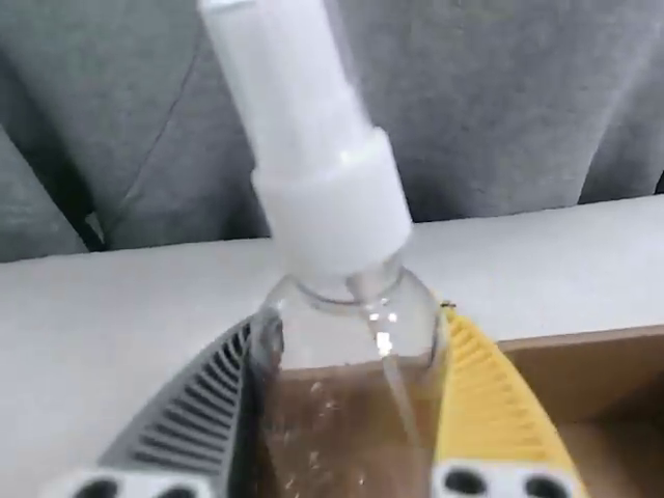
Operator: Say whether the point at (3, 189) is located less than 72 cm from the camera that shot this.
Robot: Yes
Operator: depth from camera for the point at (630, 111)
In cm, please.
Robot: Its depth is about 31.0 cm.
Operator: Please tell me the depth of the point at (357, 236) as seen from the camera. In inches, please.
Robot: Looks like 3.4 in.
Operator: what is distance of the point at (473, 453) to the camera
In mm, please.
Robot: I'd say 80 mm.
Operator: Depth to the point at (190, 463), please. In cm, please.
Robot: The point at (190, 463) sits about 8.4 cm away.
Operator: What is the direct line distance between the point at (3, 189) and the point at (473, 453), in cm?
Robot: That's roughly 33.6 cm.
